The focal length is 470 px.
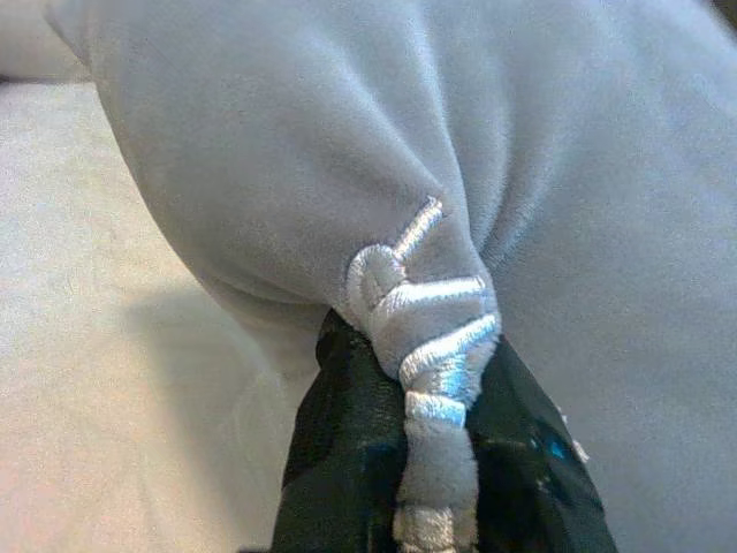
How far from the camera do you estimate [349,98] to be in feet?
0.277

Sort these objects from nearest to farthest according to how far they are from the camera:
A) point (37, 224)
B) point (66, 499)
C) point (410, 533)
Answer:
point (410, 533) < point (66, 499) < point (37, 224)

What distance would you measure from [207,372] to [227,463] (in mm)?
77

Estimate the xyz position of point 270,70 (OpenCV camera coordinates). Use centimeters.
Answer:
(-1.9, -3.9, 8.9)

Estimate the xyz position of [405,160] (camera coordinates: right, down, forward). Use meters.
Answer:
(0.006, -0.019, 0.078)

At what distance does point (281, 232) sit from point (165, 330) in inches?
13.05

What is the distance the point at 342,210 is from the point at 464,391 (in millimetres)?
35

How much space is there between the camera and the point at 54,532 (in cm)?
25.2

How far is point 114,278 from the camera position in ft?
1.382

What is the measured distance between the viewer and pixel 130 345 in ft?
1.184

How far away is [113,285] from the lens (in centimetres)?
41.4

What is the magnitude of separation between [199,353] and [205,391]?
0.038 meters

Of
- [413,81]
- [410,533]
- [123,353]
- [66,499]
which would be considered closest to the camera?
[410,533]

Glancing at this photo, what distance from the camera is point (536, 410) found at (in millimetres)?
63

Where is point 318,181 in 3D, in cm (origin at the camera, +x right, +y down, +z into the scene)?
(-0.9, -1.6, 8.0)

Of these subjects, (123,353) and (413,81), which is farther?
(123,353)

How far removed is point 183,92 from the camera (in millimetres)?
99

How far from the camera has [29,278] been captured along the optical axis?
417 millimetres

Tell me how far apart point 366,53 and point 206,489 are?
0.267m

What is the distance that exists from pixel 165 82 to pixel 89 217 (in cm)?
47.1

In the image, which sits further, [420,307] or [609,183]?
[609,183]

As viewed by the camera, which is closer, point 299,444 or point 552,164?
point 299,444

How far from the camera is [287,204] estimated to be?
82mm
